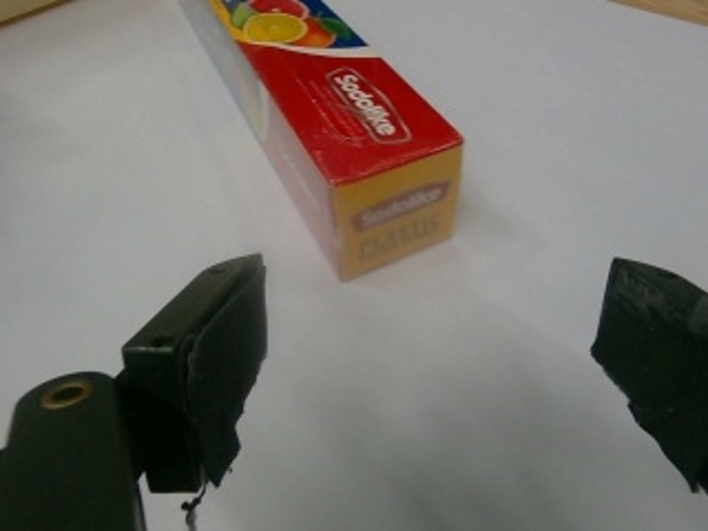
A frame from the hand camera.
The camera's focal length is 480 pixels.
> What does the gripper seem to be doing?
It seems to be approaching the box with its fingers open, perhaps to pick it up.
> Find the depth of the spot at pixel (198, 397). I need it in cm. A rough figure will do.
7 centimetres or so.
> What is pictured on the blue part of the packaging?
Colourful citrus fruit, including a cut yellow one, is pictured there.
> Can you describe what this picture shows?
A long red and yellow Sodolike box with fruit pictured on it lies on a white surface, with the dark fingers of a gripper in the foreground.
